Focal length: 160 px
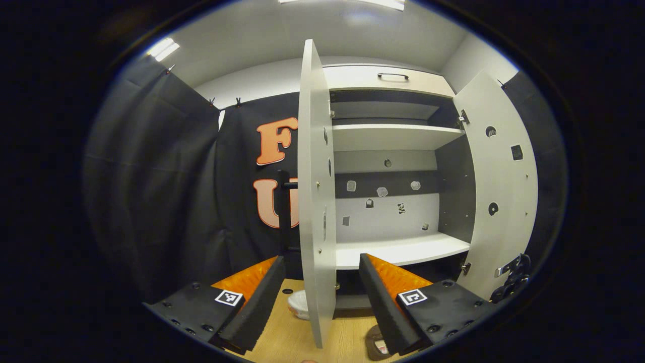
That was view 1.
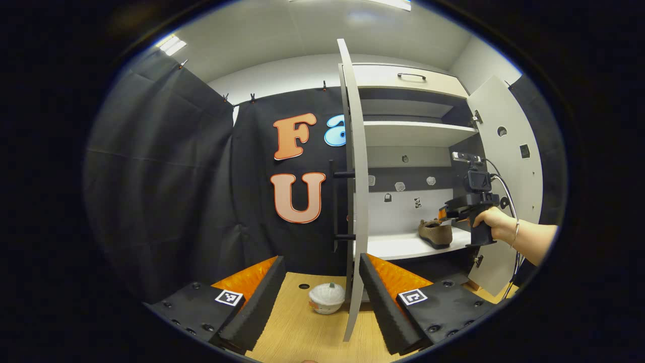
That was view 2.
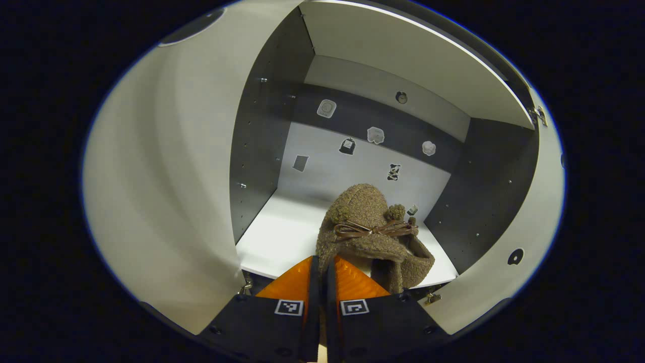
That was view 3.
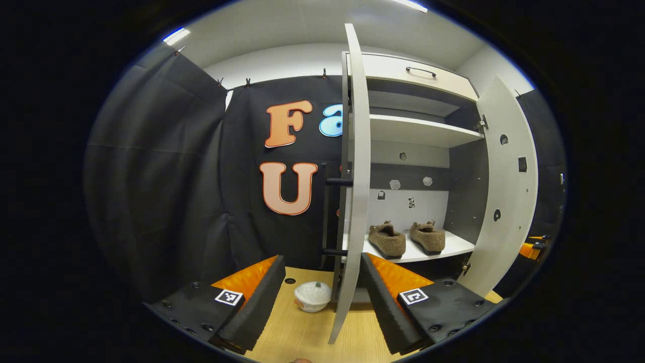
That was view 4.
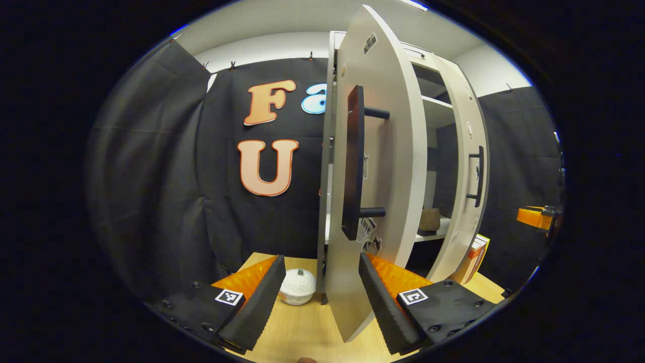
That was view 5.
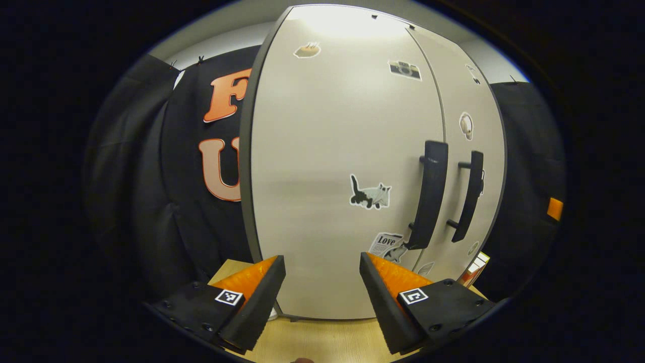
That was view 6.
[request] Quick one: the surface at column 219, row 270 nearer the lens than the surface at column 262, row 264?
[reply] Nope.
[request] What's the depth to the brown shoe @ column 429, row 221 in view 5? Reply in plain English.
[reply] Roughly 14.2 inches.
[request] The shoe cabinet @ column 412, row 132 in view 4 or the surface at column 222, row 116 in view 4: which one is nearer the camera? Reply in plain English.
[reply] The shoe cabinet @ column 412, row 132 in view 4 is nearer the lens.
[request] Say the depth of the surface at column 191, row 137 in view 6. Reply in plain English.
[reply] 21.6 inches, roughly.
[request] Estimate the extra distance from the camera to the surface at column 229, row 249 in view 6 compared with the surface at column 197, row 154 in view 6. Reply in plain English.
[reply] by 5.8 inches
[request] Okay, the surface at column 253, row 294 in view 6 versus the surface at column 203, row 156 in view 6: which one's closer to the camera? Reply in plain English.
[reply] The nearer one is the surface at column 253, row 294 in view 6.
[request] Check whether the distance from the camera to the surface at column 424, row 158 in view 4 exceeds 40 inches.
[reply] Nope.
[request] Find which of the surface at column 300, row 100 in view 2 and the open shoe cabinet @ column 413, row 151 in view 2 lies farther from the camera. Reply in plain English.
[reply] The farther one is the surface at column 300, row 100 in view 2.
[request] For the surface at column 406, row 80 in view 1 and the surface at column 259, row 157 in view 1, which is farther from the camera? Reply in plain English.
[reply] That would be the surface at column 259, row 157 in view 1.
